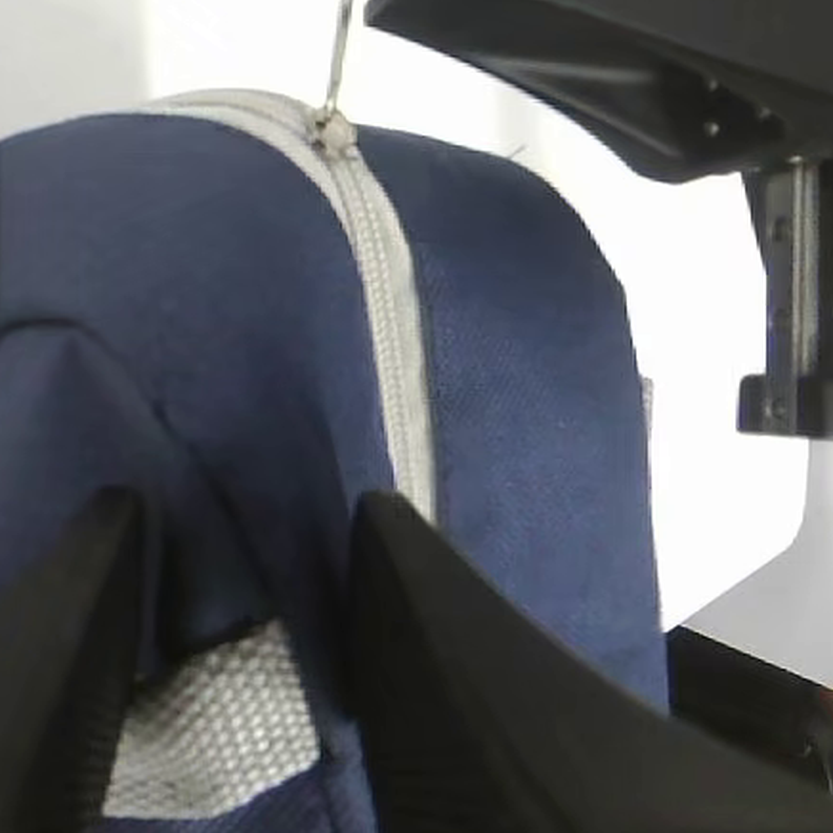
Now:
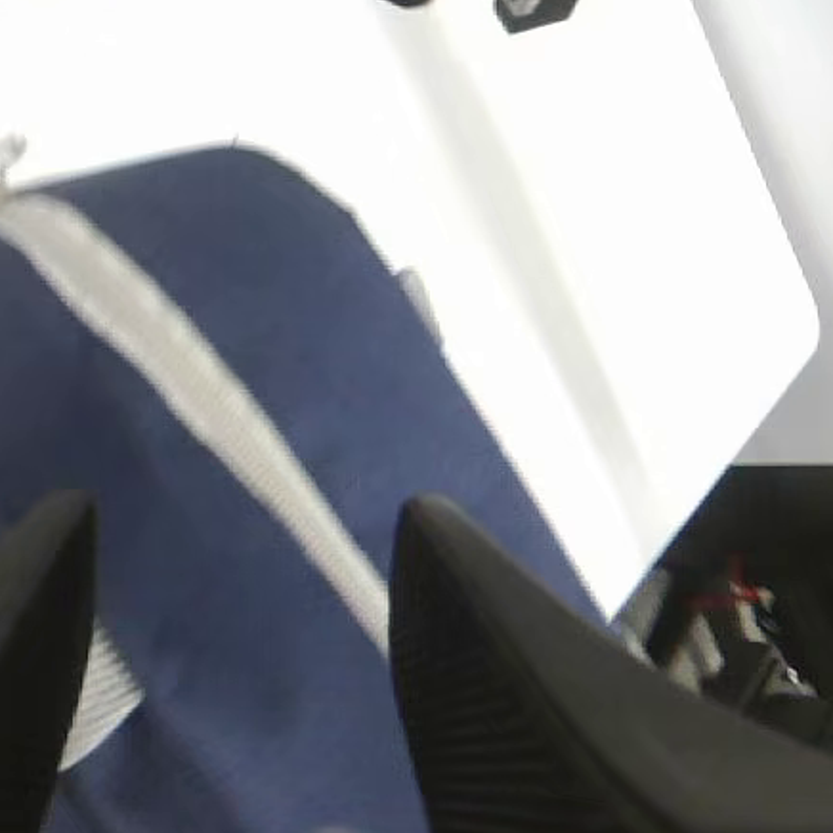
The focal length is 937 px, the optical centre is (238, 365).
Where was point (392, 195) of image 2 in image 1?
hidden
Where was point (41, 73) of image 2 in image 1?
out of view
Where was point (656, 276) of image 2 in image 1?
[683, 430]
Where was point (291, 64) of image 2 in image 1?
[449, 80]
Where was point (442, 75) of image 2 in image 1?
[580, 153]
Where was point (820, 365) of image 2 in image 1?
[778, 569]
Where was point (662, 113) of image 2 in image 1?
[752, 276]
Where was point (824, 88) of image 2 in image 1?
out of view
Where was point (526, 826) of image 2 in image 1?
on the gripper
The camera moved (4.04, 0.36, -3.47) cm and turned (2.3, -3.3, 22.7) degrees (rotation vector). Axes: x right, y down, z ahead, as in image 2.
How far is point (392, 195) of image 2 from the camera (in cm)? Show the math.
Match in image 1: hidden, so can't triangulate
Depth by eye ~ 49.4 cm
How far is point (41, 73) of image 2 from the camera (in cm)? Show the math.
Match in image 1: out of view, so can't triangulate
Depth by eye ~ 39.5 cm
